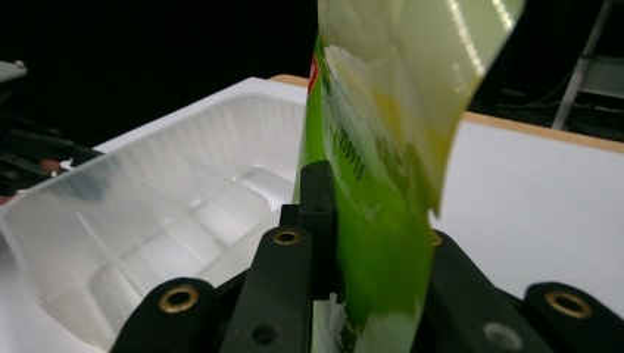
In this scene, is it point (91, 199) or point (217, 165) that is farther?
point (217, 165)

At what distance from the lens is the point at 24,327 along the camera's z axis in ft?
0.818

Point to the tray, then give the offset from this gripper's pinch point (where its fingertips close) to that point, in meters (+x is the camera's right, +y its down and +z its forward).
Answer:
[147,221], offset (-0.165, 0.037, 0.192)

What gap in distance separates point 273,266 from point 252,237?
0.175m

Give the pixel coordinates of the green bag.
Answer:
(383, 221)

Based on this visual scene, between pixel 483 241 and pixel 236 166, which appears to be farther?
pixel 236 166

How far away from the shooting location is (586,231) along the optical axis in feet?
0.864

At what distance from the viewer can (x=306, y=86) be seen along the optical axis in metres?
0.624

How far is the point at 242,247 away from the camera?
23.1 centimetres

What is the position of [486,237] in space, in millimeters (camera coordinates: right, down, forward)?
(148, 52, 270)

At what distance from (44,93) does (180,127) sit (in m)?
0.746

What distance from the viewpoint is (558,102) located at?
5.356 feet

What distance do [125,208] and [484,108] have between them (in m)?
1.684

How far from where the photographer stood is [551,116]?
63.72 inches

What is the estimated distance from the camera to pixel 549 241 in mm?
259

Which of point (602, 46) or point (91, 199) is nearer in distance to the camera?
point (91, 199)

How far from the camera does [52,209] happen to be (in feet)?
0.798

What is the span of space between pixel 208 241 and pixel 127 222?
0.074 m

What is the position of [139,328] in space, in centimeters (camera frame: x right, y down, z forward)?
(-2.8, 2.5, 5.2)
